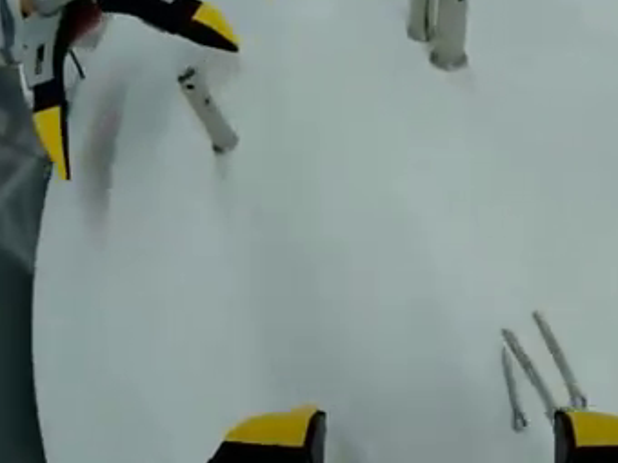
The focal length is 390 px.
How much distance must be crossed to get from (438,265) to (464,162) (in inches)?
2.58

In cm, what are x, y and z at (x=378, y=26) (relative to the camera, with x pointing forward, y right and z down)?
(28.0, 4.7, -16.8)

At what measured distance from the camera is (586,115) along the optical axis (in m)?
0.197

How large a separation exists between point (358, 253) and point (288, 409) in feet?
0.275

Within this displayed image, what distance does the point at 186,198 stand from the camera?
0.779ft

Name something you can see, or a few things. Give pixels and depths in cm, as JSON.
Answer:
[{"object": "cotter pins", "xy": [531, 371], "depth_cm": 14.2}]

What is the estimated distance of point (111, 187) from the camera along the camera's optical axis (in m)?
0.265

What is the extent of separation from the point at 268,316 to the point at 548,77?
0.242 metres

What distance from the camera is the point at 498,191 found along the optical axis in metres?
0.188

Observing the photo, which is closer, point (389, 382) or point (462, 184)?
point (389, 382)

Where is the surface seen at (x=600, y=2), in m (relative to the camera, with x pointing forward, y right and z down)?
(0.256, 0.272, -0.246)

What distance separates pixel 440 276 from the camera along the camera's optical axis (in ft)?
0.574

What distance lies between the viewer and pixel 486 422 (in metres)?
0.139

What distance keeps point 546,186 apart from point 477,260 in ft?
0.207

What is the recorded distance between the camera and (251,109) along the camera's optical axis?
0.261 m

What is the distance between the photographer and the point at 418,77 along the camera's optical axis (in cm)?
24.1

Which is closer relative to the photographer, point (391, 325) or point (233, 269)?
point (391, 325)

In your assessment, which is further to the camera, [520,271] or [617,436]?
[520,271]
